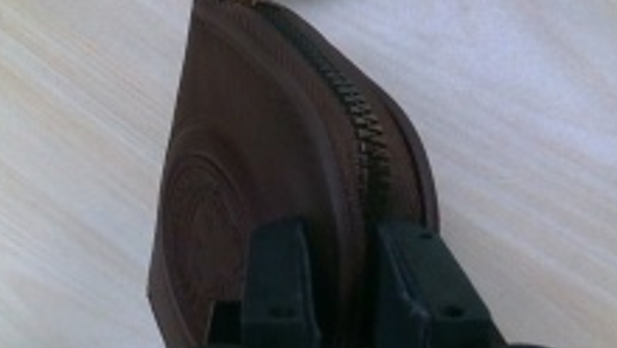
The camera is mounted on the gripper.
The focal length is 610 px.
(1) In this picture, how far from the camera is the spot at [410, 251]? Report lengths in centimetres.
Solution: 9.5 cm
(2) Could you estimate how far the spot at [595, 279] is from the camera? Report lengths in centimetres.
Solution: 19.8 cm
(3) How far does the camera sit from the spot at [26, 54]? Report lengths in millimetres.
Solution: 222 mm
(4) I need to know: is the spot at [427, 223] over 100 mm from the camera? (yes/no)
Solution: Yes
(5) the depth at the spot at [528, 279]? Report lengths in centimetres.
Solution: 20.1 cm
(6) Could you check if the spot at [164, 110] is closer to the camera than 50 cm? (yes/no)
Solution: Yes
